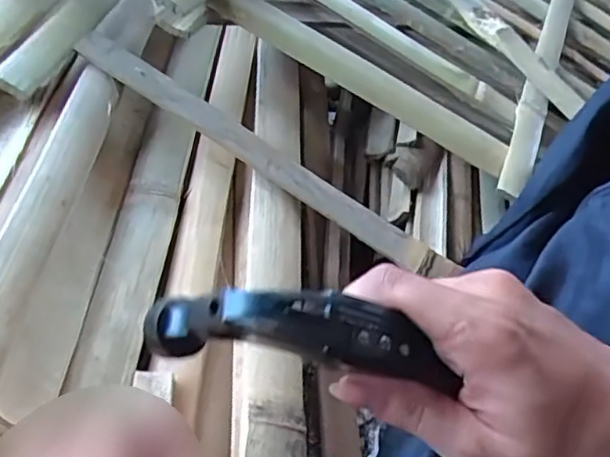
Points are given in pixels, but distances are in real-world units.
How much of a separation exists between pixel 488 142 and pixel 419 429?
0.261 meters

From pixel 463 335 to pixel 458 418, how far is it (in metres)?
0.037

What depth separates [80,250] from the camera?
33.5 centimetres

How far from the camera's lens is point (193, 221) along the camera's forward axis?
1.219ft

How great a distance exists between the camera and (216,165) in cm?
40.2

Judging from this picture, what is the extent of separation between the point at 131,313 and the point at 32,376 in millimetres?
56

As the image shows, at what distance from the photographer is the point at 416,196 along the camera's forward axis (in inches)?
18.49

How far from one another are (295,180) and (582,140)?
0.182 metres

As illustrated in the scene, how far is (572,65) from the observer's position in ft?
1.766

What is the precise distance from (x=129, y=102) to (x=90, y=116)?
2.40 inches

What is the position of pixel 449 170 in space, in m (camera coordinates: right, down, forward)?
(0.112, -0.045, 0.484)

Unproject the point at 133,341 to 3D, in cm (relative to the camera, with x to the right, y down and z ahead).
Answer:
(-8.6, 5.7, 31.2)

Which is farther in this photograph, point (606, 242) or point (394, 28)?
point (394, 28)

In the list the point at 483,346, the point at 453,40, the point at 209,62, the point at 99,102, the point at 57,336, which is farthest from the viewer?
the point at 453,40

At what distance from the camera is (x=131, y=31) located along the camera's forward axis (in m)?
0.419

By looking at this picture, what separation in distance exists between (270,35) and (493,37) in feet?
0.607

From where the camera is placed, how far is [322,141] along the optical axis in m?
0.516

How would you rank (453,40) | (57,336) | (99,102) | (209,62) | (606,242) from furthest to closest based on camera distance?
(453,40)
(209,62)
(99,102)
(606,242)
(57,336)

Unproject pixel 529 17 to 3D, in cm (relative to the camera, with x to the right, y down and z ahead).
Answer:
(20.5, -19.3, 56.6)

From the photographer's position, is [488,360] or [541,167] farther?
[541,167]

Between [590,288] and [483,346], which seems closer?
[483,346]

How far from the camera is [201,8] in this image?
411 mm

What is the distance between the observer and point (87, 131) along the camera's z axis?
0.355 m
